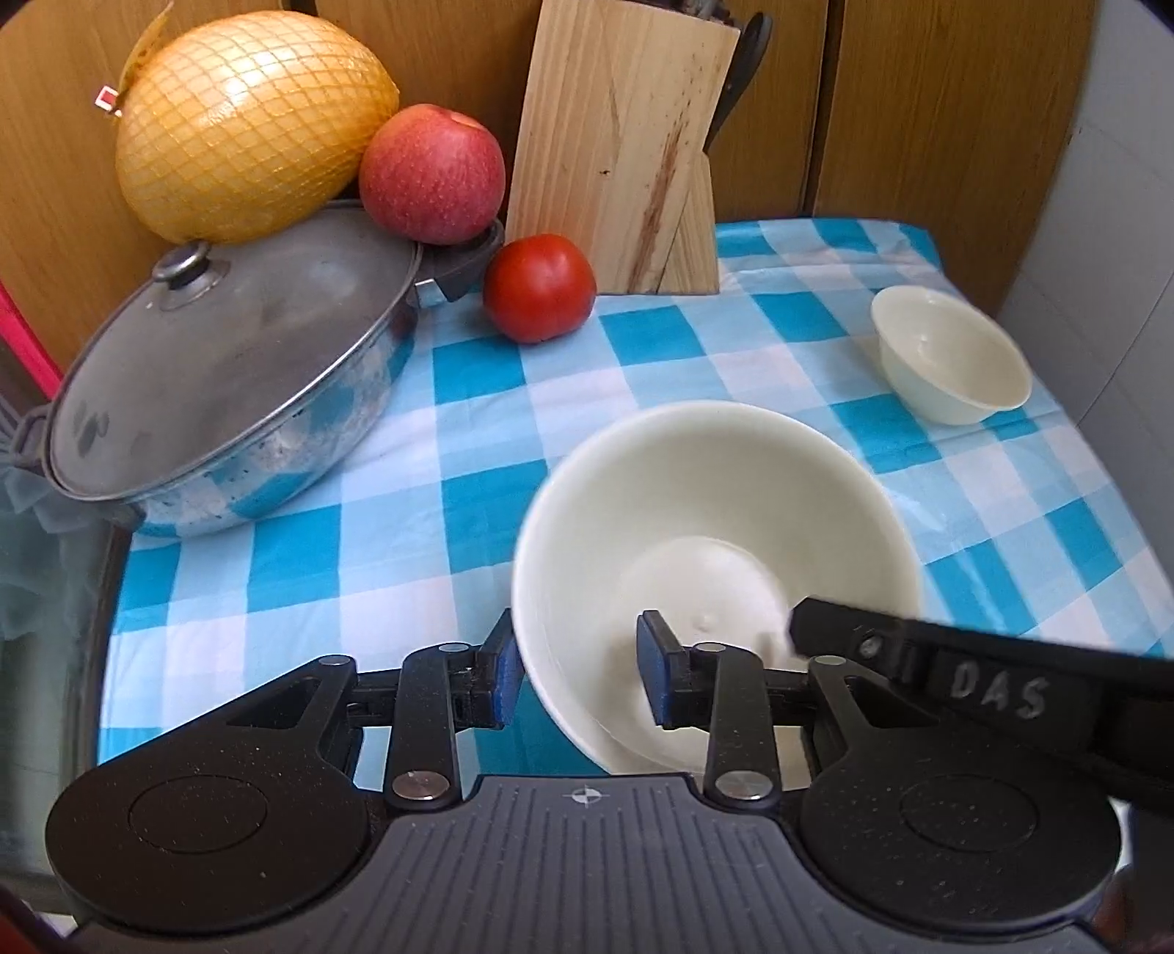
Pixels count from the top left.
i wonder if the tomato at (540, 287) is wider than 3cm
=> Yes
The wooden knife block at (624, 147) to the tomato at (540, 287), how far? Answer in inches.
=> About 4.0in apart.
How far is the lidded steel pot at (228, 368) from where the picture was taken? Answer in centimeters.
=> It's 20.5cm away.
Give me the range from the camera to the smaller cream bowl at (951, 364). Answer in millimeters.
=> Looks like 306mm.
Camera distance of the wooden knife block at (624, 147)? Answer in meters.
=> Looks like 0.278m.
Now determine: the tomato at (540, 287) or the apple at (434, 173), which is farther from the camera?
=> The tomato, it's more distant.
